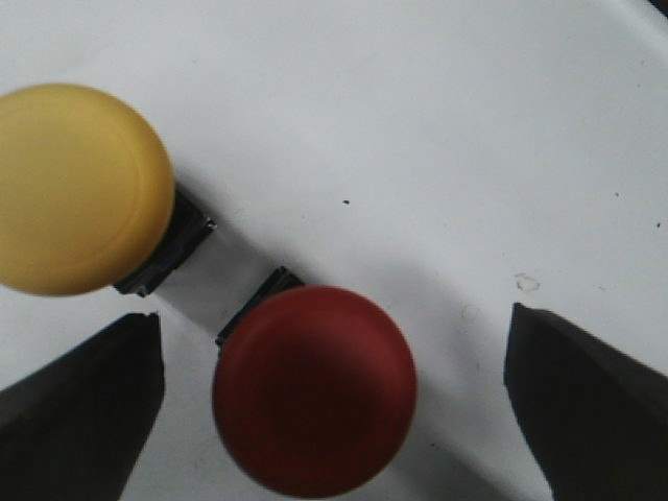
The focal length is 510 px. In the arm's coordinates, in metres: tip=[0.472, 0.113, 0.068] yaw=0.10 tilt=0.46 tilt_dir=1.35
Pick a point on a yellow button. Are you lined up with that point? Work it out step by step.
Yellow button: pixel (87, 176)
Going straight down, the gripper lands at: (333, 375)
Error right in the picture ≈ -0.048 m
Error up in the picture ≈ 0.039 m
Picture right, in the arm's axes = (cos(yaw), sin(yaw)) = (cos(0.10), sin(0.10)) = (0.995, 0.100)
Picture up, in the arm's axes = (-sin(yaw), cos(yaw)) = (-0.100, 0.995)
Move = error right · picture right + error up · picture up = -0.048 · (0.995, 0.100) + 0.039 · (-0.100, 0.995) = (-0.052, 0.034) m
Target = tip + move = (0.472, 0.113) + (-0.052, 0.034) = (0.420, 0.147) m
Distance to move = √((-0.052)² + 0.034²) = 0.062 m
Lined up (within 0.02 m)? 0.062 ≥ 0.02, so no
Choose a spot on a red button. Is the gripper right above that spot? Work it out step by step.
Red button: pixel (316, 381)
Going straight down, the gripper lands at: (333, 375)
Error right in the picture ≈ -0.007 m
Error up in the picture ≈ 0.004 m
Picture right, in the arm's axes = (cos(yaw), sin(yaw)) = (cos(0.10), sin(0.10)) = (0.995, 0.100)
Picture up, in the arm's axes = (-sin(yaw), cos(yaw)) = (-0.100, 0.995)
Move = error right · picture right + error up · picture up = -0.007 · (0.995, 0.100) + 0.004 · (-0.100, 0.995) = (-0.007, 0.003) m
Target = tip + move = (0.472, 0.113) + (-0.007, 0.003) = (0.465, 0.116) m
Distance to move = √((-0.007)² + 0.003²) = 0.008 m
Lined up (within 0.02 m)? 0.008 < 0.02, so yes
